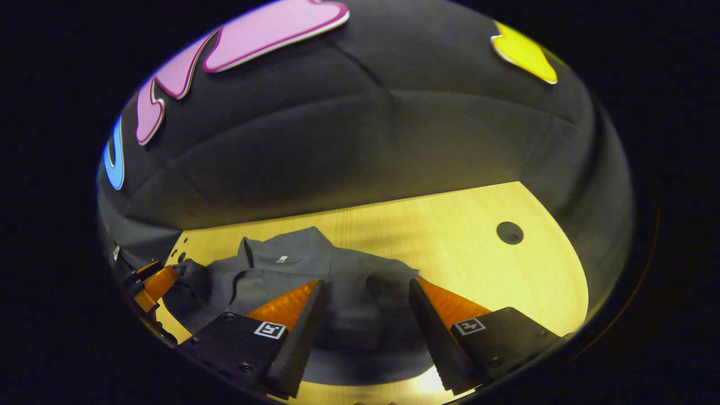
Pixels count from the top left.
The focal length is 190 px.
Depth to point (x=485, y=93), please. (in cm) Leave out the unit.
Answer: 12.6
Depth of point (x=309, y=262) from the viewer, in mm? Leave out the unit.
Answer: 252
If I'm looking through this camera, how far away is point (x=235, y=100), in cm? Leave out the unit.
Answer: 11.8
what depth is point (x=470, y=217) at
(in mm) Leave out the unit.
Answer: 265
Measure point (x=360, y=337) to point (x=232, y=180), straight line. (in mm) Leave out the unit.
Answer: 301
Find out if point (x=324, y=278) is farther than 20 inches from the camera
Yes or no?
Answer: no
